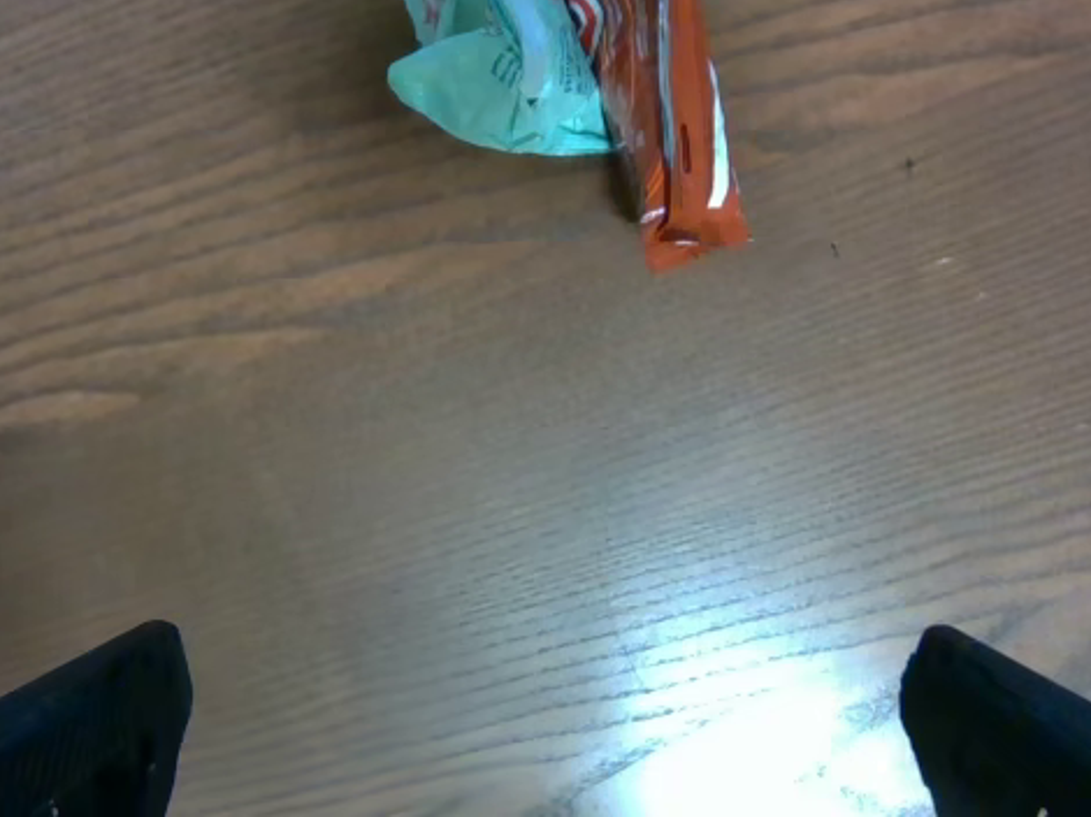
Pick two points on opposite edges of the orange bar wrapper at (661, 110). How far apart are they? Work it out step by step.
Real size ≈ 3.6 cm
Edges: (608, 127), (719, 93)
Size in the image = √((719 − 608)² + (127 − 93)²) = 116 px
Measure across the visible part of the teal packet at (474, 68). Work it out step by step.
Real size ≈ 6.4 cm
Edges: (391, 68), (590, 68)
Size in the image = 590 − 391 = 199 px
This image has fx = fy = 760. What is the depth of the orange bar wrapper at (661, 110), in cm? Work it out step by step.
Depth = focal length × real size / size in the image = 760 × 3.6 / 116 = 23.6 cm
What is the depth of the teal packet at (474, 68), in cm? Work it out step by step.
Depth = focal length × real size / size in the image = 760 × 6.4 / 199 = 24.4 cm
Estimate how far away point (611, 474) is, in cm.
27.1
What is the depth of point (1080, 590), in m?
0.265
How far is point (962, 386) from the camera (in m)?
0.263
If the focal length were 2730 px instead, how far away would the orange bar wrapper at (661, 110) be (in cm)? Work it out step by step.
Depth = focal length × real size / size in the image = 2730 × 3.6 / 116 = 84.7 cm
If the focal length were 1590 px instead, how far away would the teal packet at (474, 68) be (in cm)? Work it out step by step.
Depth = focal length × real size / size in the image = 1590 × 6.4 / 199 = 51.1 cm
